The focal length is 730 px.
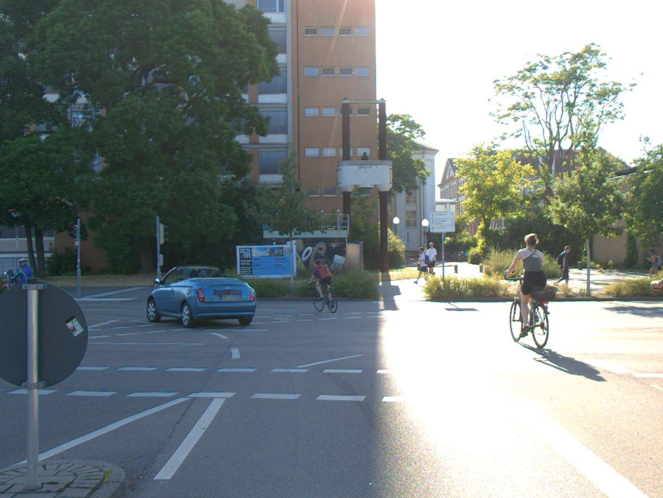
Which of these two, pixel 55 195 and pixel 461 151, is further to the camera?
pixel 461 151

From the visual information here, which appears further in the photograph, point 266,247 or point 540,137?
point 540,137

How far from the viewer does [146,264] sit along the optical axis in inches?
1812

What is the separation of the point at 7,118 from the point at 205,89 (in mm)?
10476

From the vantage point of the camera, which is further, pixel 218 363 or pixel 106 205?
pixel 106 205

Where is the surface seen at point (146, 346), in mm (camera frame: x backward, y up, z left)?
(-12721, -1615, 3215)

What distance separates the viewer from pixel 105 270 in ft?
179

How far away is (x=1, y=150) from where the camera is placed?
38.7m

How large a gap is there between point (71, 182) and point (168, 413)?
34607 mm

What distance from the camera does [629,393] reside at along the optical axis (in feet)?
24.4

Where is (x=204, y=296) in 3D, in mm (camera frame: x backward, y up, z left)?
(-16258, -998, 2832)

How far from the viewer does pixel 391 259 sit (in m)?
53.6

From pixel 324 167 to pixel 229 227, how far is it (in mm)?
26906

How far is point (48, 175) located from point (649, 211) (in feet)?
99.7

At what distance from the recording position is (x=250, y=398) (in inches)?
294

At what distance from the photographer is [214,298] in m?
16.3

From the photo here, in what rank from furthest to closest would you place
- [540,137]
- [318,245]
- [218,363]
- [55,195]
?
[540,137] → [318,245] → [55,195] → [218,363]

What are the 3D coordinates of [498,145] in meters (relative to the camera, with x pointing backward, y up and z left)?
(-58.09, 7.96, -13.46)

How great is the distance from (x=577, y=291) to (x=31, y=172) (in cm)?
2725

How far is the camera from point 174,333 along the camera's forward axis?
606 inches

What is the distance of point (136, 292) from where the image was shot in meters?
36.0

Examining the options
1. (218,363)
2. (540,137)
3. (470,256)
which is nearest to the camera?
(218,363)

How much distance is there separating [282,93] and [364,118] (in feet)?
26.5
